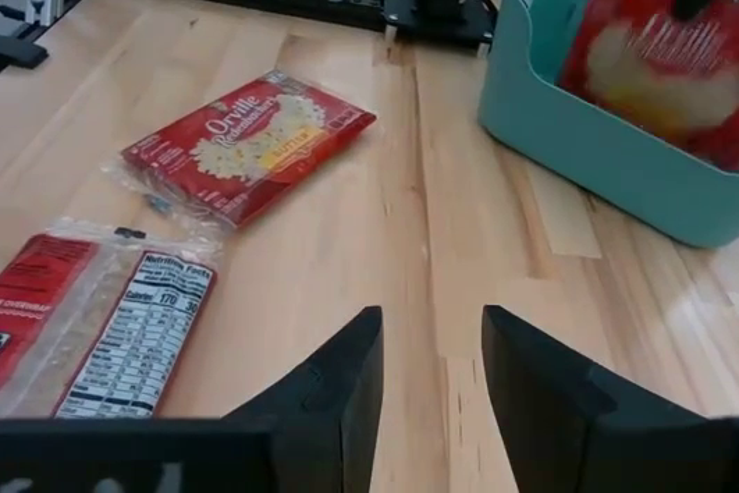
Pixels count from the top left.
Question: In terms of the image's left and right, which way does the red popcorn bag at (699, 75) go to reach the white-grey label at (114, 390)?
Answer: left

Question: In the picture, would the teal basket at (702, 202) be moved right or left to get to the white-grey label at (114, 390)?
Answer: left

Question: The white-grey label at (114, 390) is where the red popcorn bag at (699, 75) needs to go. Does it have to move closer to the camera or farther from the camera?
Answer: closer

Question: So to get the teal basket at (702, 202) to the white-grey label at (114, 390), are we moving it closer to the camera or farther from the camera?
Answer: closer

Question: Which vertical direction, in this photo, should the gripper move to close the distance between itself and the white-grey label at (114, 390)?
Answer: down

